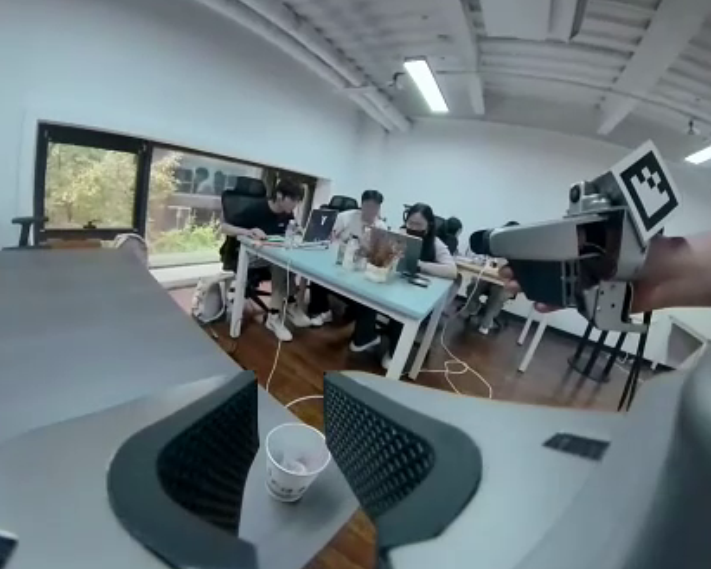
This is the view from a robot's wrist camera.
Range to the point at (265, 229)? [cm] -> 182.3 cm
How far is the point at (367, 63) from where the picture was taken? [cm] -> 270.5 cm
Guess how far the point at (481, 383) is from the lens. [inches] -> 81.2 in
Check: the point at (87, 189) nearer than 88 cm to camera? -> No
